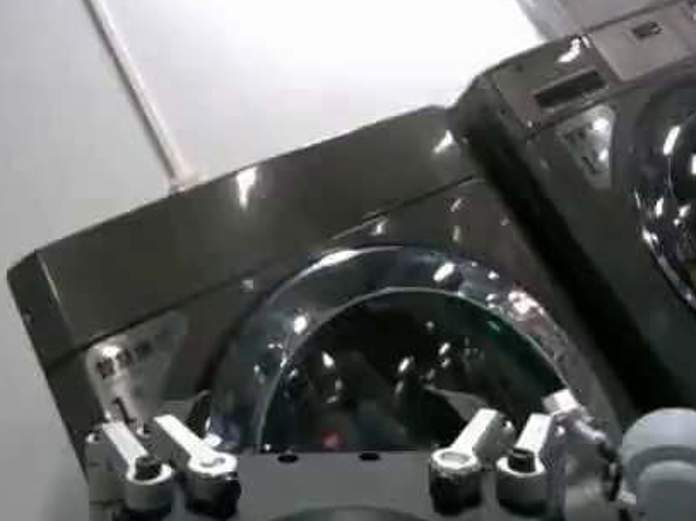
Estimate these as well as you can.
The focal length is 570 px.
> Locate any dryer door and estimate the distance from the camera (m). Return JSON.
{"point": [404, 345], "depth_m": 0.70}
> How far away does the spot at pixel column 151, row 137 sit from the point where this was shot in m? Return JSON.
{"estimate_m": 1.64}
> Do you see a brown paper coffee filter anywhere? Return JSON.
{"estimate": false}
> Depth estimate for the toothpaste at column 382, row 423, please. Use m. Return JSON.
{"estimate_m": null}
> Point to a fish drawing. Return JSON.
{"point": null}
